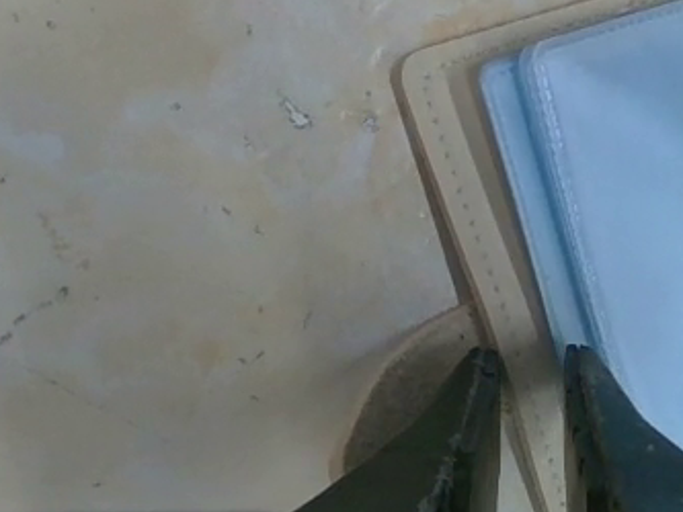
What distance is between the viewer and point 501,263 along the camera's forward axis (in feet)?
0.497

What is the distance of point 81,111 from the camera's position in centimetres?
13.9

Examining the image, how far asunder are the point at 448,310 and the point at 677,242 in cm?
4.3

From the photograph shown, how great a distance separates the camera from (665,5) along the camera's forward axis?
0.151 metres

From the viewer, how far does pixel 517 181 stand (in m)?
0.146

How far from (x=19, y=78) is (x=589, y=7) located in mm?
91

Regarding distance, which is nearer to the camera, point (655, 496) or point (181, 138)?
point (655, 496)

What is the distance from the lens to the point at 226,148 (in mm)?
142

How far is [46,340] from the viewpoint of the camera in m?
0.140

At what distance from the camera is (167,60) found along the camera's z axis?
140 millimetres

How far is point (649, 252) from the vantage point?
149mm

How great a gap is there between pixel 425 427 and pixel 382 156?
55 millimetres

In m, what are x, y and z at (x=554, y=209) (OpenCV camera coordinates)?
(0.036, -0.008, 0.148)

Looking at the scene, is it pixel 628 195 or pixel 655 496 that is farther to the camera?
pixel 628 195

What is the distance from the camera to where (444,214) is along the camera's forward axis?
0.149 metres

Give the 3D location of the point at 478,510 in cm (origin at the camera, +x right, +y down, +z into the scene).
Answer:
(1.5, 2.8, 9.8)

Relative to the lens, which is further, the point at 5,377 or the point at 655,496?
the point at 5,377

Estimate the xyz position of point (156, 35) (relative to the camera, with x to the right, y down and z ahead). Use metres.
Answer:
(-0.026, -0.033, 0.139)

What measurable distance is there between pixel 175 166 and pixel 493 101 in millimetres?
51

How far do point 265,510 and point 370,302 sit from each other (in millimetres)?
37

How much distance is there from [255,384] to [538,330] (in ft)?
0.159
